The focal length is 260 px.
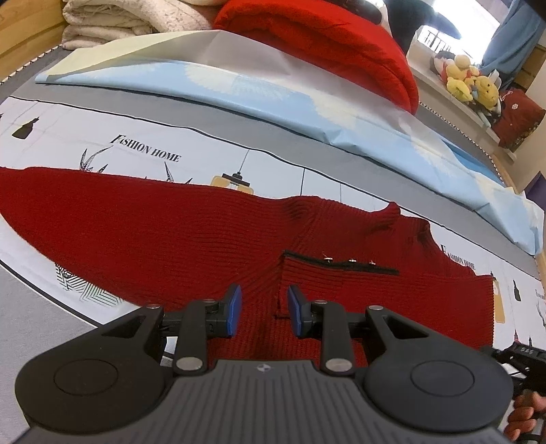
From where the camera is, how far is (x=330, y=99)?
0.548 meters

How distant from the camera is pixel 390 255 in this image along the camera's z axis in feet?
1.090

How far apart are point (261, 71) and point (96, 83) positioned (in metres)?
0.385

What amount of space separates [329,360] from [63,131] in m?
0.499

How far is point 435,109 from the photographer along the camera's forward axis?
0.918 meters

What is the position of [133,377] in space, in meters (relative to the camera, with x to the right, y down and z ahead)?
(-0.033, 0.038, 0.050)

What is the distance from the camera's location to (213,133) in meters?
0.400

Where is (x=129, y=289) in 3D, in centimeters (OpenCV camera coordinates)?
(-13.9, 6.2, 23.0)

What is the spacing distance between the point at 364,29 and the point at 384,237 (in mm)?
486

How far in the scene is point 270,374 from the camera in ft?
0.189

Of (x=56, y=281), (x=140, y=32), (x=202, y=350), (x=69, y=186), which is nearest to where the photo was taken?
(x=202, y=350)

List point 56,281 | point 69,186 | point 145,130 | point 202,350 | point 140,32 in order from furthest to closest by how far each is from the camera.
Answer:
point 140,32 > point 145,130 > point 69,186 > point 56,281 > point 202,350

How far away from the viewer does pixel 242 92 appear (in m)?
0.470

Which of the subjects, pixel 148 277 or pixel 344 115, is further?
pixel 344 115

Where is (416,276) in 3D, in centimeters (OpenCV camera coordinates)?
(21.8, 7.0, 31.7)

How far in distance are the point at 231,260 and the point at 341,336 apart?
0.206 m

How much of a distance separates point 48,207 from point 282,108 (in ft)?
1.475

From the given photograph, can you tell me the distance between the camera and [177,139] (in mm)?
371

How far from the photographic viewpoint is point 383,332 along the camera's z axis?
0.074 meters

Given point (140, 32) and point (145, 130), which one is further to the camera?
point (140, 32)

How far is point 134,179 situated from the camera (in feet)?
0.994

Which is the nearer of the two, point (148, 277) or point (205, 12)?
point (148, 277)

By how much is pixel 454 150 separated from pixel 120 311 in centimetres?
99.2
